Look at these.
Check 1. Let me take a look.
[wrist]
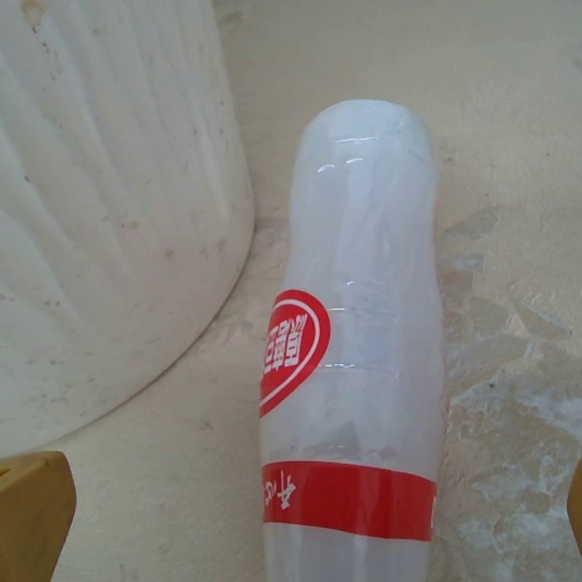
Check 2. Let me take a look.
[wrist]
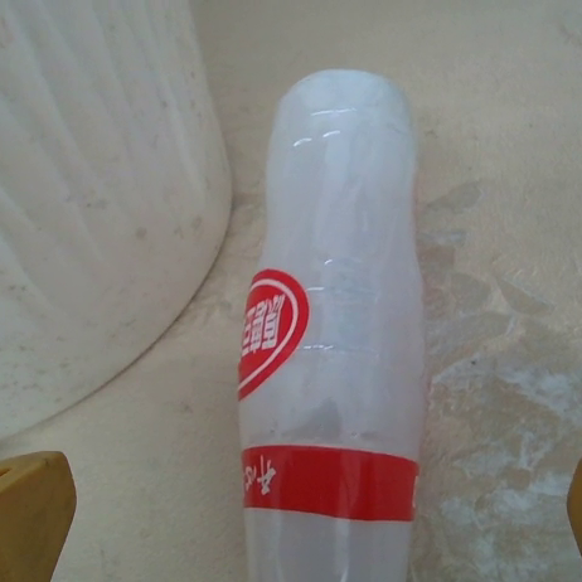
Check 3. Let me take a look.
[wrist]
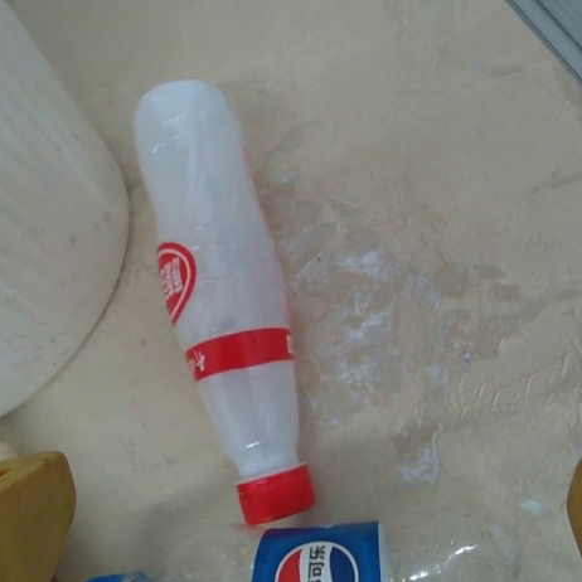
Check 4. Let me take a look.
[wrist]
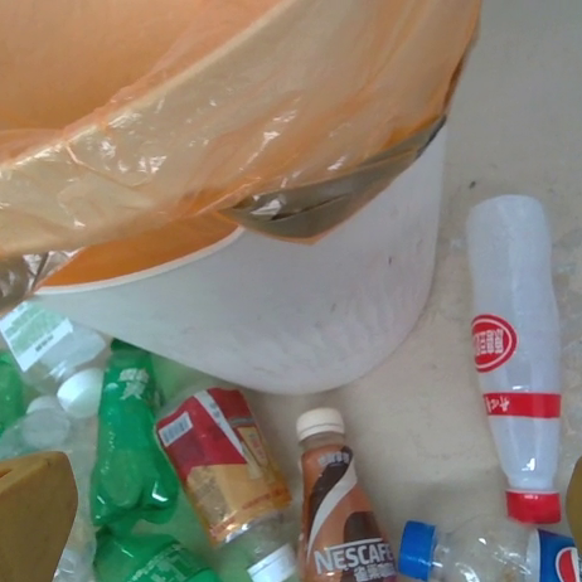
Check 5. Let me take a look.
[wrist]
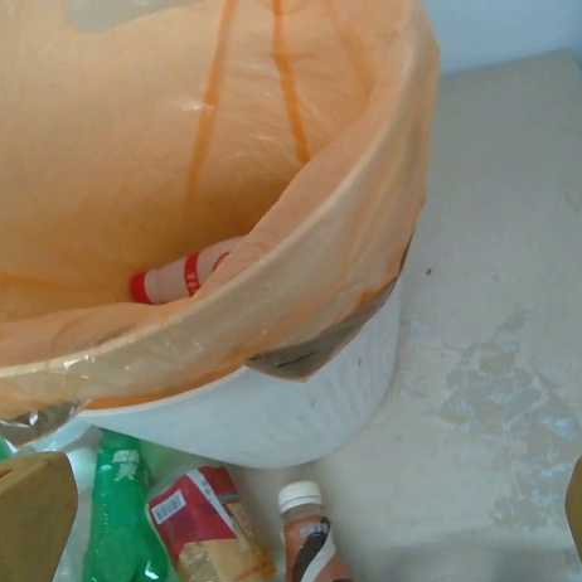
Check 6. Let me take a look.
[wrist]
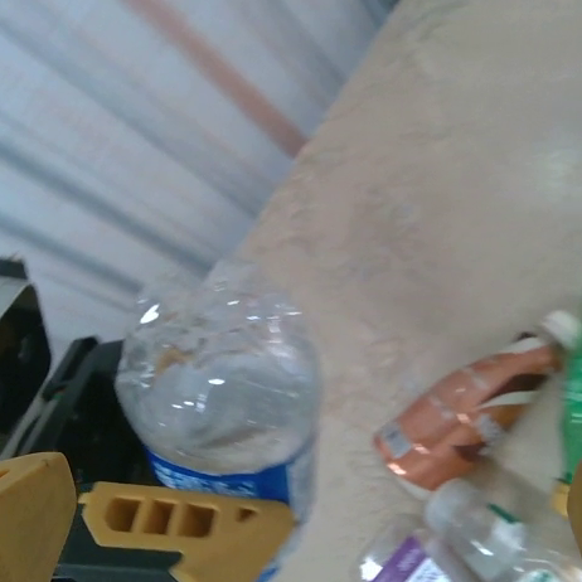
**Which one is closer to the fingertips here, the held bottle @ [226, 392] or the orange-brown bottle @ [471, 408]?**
The held bottle

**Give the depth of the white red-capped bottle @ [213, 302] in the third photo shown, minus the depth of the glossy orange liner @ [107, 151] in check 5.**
-15 cm

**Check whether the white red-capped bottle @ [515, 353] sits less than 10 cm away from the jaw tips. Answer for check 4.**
No

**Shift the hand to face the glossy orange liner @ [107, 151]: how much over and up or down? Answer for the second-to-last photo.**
16 cm left, then 1 cm up

